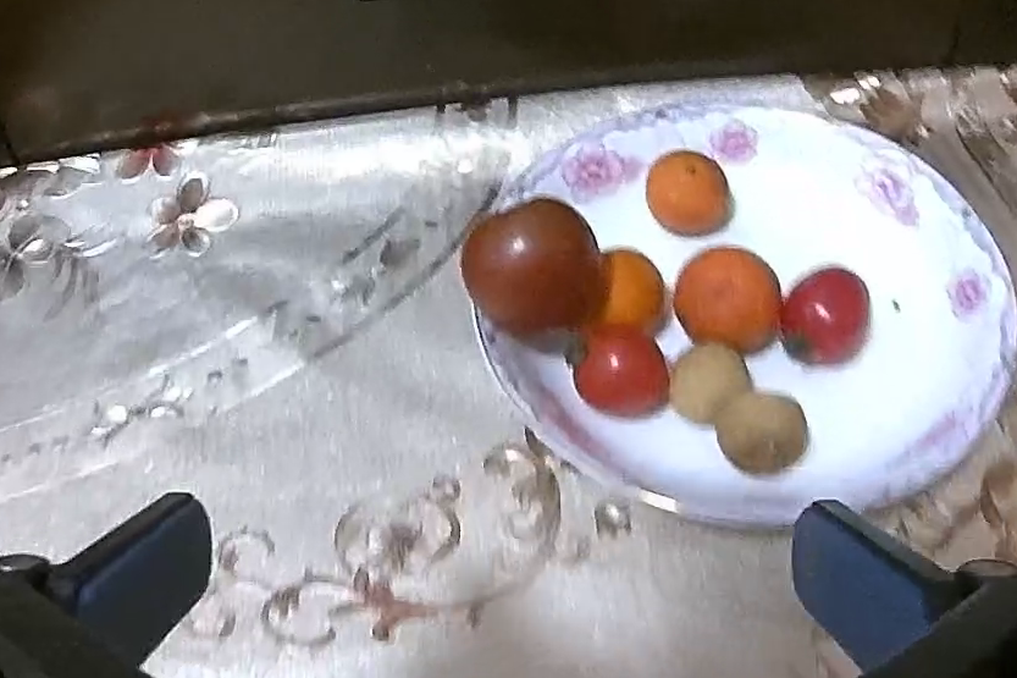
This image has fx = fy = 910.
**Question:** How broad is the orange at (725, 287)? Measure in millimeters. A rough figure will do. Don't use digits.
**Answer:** Thirty-four millimetres.

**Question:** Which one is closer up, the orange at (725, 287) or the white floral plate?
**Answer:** The orange.

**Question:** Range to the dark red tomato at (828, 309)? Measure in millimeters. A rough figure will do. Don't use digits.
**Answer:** Two hundred seventy-six millimetres.

